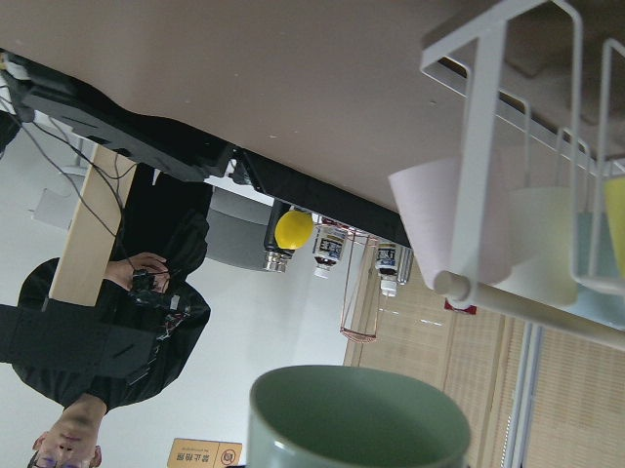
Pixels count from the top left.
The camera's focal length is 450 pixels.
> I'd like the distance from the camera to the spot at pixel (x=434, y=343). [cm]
Its depth is about 180.0 cm.
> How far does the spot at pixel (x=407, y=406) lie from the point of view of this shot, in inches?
Maybe 6.8 in.
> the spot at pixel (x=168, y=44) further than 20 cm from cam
Yes.
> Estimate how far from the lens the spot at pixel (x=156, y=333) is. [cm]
114.5 cm from the camera.
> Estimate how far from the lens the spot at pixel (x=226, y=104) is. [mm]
It's 491 mm away.
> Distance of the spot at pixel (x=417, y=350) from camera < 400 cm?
Yes.
